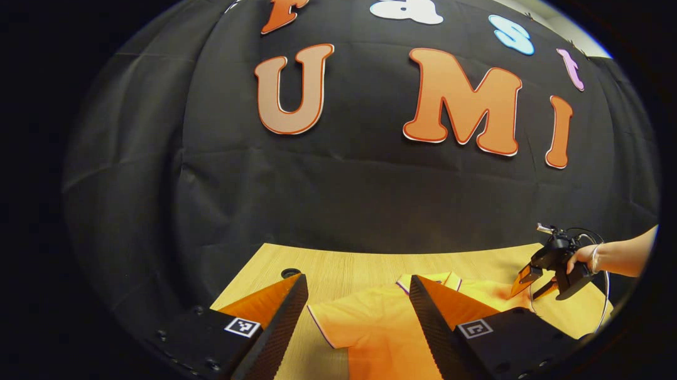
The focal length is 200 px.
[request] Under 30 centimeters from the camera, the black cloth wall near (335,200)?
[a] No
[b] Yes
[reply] a
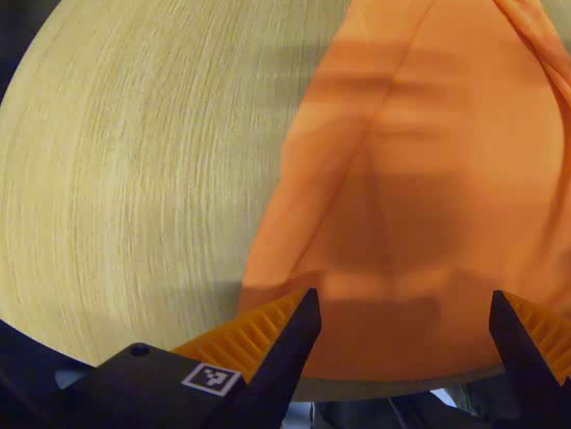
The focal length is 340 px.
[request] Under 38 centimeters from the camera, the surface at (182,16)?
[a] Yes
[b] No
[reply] a
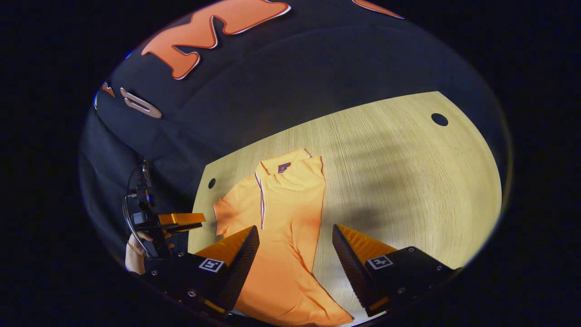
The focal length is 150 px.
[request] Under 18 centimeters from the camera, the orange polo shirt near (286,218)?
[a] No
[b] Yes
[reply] a
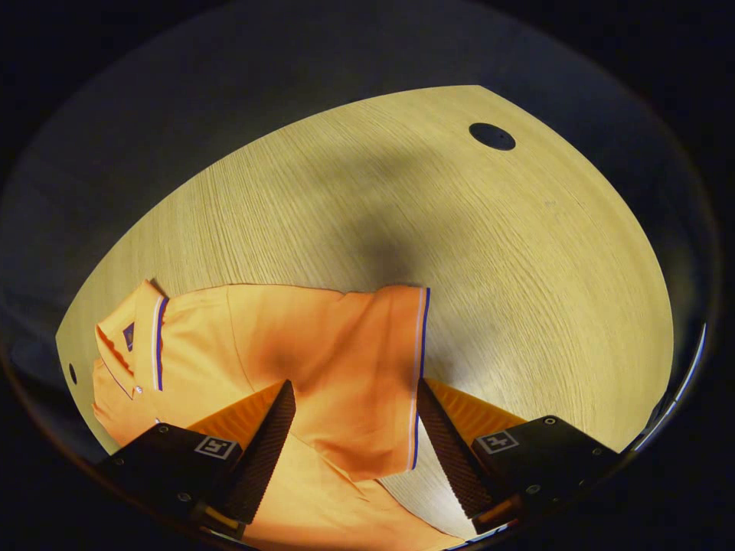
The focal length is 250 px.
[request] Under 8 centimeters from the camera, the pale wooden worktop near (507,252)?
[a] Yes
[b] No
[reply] b
